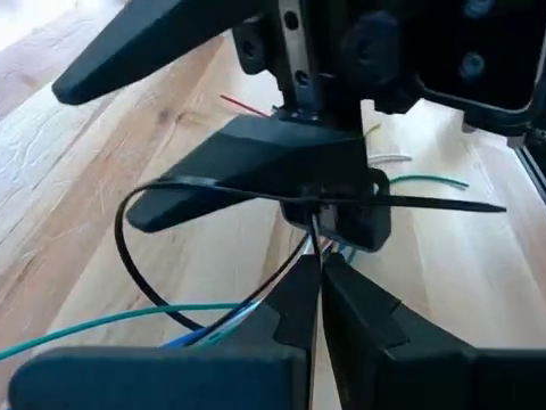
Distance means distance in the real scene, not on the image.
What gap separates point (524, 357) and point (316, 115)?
0.11 meters

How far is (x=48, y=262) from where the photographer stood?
0.549 ft

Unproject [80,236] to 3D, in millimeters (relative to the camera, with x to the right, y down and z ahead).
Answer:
(-94, 15, 181)

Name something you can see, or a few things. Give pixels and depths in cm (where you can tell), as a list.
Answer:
- black ziptie [406, 202]: 16.4 cm
- cables [118, 318]

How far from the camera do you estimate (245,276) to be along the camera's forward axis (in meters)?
0.19

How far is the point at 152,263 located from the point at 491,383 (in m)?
0.17

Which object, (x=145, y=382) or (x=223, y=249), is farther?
(x=223, y=249)

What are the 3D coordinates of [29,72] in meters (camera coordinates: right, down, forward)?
(-0.169, -0.092, 0.257)

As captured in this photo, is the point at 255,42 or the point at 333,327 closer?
the point at 333,327

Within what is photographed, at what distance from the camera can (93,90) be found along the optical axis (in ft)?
0.27

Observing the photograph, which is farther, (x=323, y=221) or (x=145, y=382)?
(x=323, y=221)

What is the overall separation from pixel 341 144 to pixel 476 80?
4.6 centimetres

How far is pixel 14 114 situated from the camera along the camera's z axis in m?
0.23

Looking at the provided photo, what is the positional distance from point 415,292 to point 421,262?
0.03 metres

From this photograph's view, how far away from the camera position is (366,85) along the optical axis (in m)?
0.12

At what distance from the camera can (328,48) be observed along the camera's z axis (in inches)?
4.88

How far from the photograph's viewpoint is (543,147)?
460mm

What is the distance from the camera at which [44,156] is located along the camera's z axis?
0.687 ft
